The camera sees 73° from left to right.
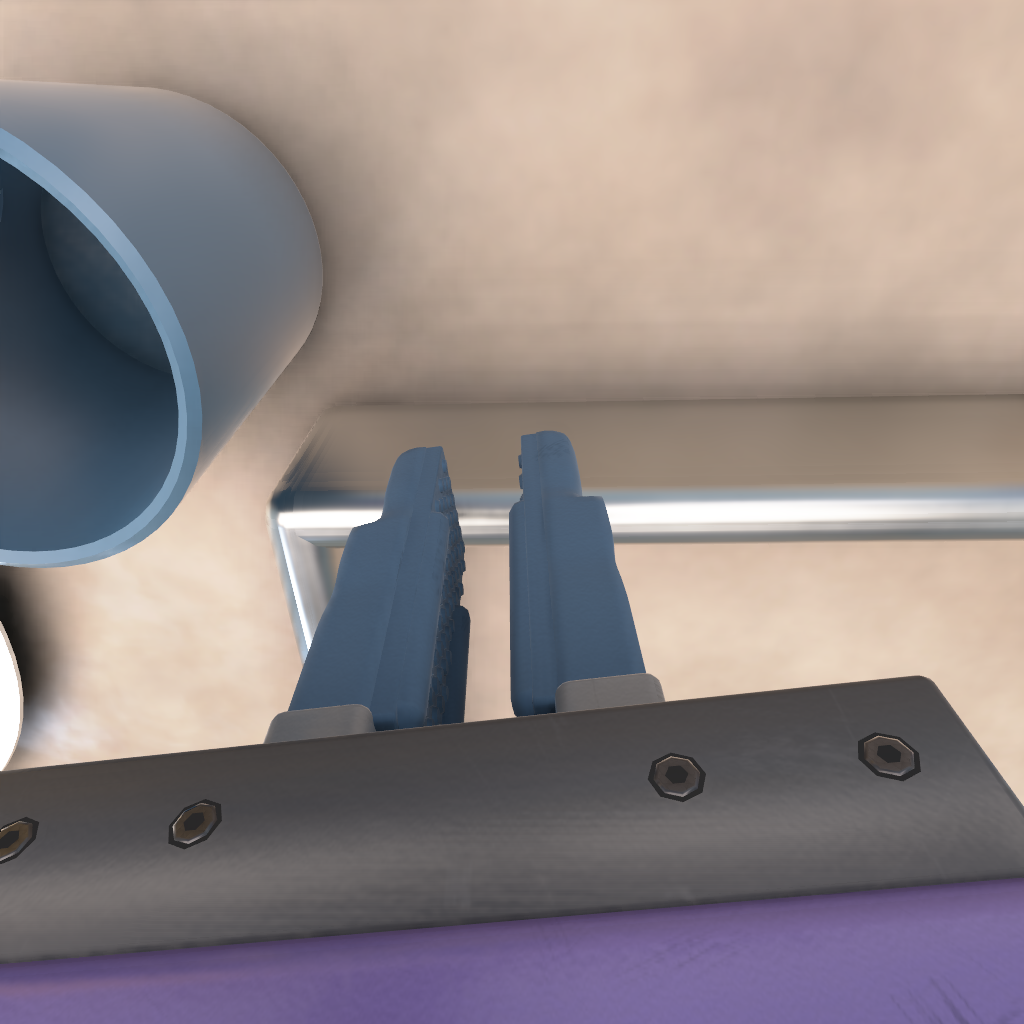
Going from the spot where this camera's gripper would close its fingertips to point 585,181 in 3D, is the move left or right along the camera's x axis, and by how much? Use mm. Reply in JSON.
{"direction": "right", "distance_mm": 24}

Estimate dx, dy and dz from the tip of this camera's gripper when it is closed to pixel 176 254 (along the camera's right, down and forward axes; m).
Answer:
(-0.052, -0.039, -0.039)

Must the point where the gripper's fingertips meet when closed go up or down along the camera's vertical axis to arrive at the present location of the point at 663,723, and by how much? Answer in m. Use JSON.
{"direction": "down", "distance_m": 0.024}

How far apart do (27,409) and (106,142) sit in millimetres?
82

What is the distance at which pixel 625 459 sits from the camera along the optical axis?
0.183 meters

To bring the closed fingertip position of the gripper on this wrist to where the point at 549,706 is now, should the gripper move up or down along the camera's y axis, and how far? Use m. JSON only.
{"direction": "down", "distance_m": 0.027}

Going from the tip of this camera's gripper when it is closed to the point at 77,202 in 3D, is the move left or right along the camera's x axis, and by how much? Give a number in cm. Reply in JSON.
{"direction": "left", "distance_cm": 5.9}

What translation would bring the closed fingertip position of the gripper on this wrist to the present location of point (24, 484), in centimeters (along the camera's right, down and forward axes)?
(-10.3, -0.2, -0.2)

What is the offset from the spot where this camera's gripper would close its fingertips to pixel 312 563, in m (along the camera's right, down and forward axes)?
(-0.048, 0.017, 0.026)

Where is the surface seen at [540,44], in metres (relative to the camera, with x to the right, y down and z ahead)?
(0.007, -0.115, 0.169)

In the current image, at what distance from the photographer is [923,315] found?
202 millimetres

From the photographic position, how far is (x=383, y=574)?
107 millimetres

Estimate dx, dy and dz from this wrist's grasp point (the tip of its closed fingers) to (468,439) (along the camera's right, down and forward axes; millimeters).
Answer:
(-8, -17, 43)

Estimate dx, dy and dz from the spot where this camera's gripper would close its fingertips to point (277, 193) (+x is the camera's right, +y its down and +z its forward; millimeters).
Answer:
(-53, -74, 14)

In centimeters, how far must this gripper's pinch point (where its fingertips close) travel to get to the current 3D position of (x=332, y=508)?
4.5

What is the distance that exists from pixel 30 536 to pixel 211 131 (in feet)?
0.320

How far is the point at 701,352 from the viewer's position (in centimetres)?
20.9

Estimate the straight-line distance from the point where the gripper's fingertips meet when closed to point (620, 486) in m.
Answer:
0.037

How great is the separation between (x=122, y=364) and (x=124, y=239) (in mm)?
113

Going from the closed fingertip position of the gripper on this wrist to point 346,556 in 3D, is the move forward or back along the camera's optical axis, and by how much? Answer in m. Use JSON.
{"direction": "back", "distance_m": 0.040}
